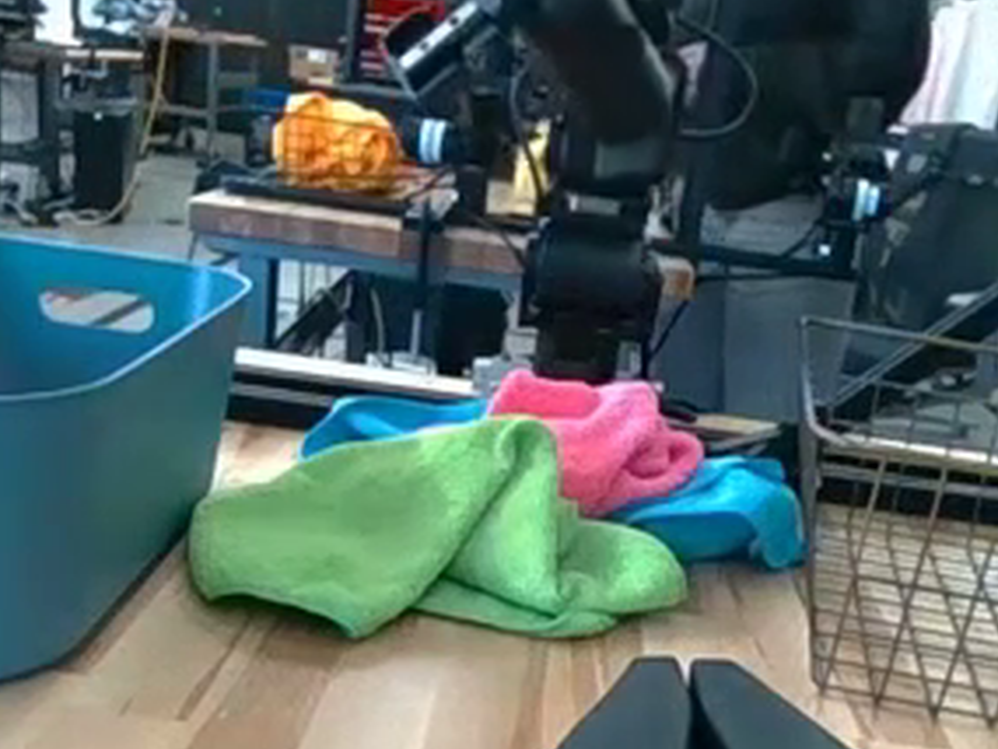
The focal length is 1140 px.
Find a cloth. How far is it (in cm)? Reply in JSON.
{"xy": [425, 523], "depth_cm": 52.0}
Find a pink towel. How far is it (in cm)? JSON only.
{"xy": [628, 456], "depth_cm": 62.7}
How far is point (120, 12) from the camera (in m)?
4.857
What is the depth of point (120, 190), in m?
5.106
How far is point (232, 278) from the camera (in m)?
0.593
